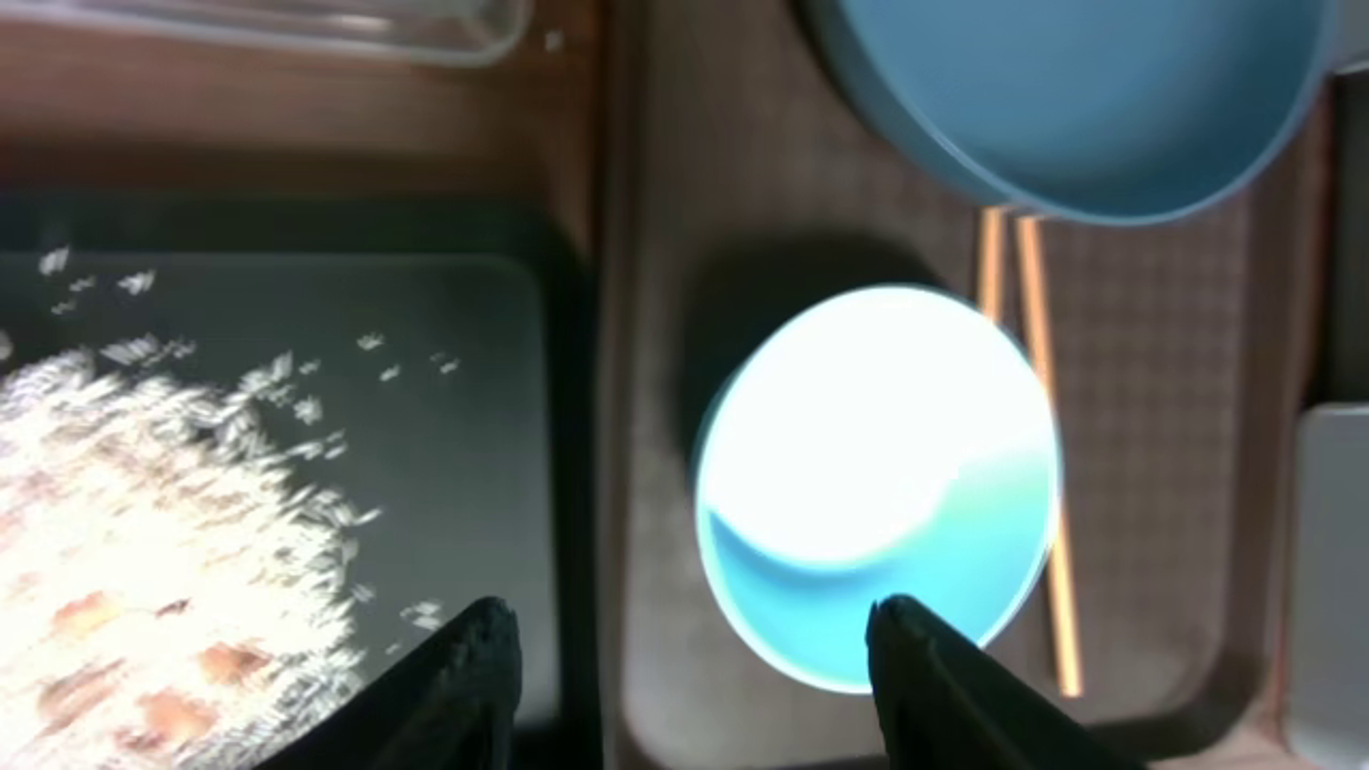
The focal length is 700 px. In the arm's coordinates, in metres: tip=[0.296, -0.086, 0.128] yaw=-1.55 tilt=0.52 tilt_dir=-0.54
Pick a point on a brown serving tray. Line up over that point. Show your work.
Brown serving tray: at (773, 212)
Going straight down, the gripper lands at: (567, 485)
Gap right in the image ≈ 0.071 m
Gap up in the image ≈ 0.091 m
Image right, in the arm's axes = (cos(yaw), sin(yaw)) = (cos(-1.55), sin(-1.55)) = (0.021, -1.000)
Image up, in the arm's axes = (-sin(yaw), cos(yaw)) = (1.000, 0.021)
Move = gap right * image right + gap up * image up = 0.071 * (0.021, -1.000) + 0.091 * (1.000, 0.021) = (0.092, -0.069) m
Goal = tip + move = (0.296, -0.086) + (0.092, -0.069) = (0.388, -0.155) m
Length of the move = sqrt(0.092^2 + (-0.069)^2) = 0.115 m
Lined up before the move (within 0.02 m)? 0.115 >= 0.02, so no
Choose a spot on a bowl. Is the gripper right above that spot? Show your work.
Bowl: at (878, 452)
Going straight down, the gripper lands at: (567, 485)
Gap right in the image ≈ 0.114 m
Gap up in the image ≈ 0.007 m
Image right, in the arm's axes = (cos(yaw), sin(yaw)) = (cos(-1.55), sin(-1.55)) = (0.021, -1.000)
Image up, in the arm's axes = (-sin(yaw), cos(yaw)) = (1.000, 0.021)
Move = gap right * image right + gap up * image up = 0.114 * (0.021, -1.000) + 0.007 * (1.000, 0.021) = (0.009, -0.114) m
Goal = tip + move = (0.296, -0.086) + (0.009, -0.114) = (0.305, -0.200) m
Length of the move = sqrt(0.009^2 + (-0.114)^2) = 0.114 m
Lined up (within 0.02 m)? 0.114 >= 0.02, so no
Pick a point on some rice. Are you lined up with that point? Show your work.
Rice: at (178, 653)
Going straight down, the gripper lands at: (567, 485)
Gap right in the image ≈ -0.106 m
Gap up in the image ≈ -0.044 m
Image right, in the arm's axes = (cos(yaw), sin(yaw)) = (cos(-1.55), sin(-1.55)) = (0.021, -1.000)
Image up, in the arm's axes = (-sin(yaw), cos(yaw)) = (1.000, 0.021)
Move = gap right * image right + gap up * image up = -0.106 * (0.021, -1.000) + (-0.044) * (1.000, 0.021) = (-0.046, 0.105) m
Goal = tip + move = (0.296, -0.086) + (-0.046, 0.105) = (0.250, 0.019) m
Length of the move = sqrt((-0.046)^2 + 0.105^2) = 0.115 m
Lined up (within 0.02 m)? 0.115 >= 0.02, so no
